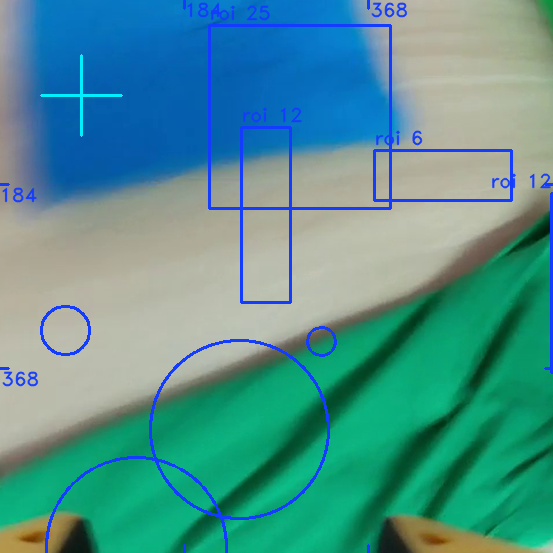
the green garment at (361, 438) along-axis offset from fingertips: 154 mm
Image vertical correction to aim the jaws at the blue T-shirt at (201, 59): up
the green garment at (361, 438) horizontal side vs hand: right
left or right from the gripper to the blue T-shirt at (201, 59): left
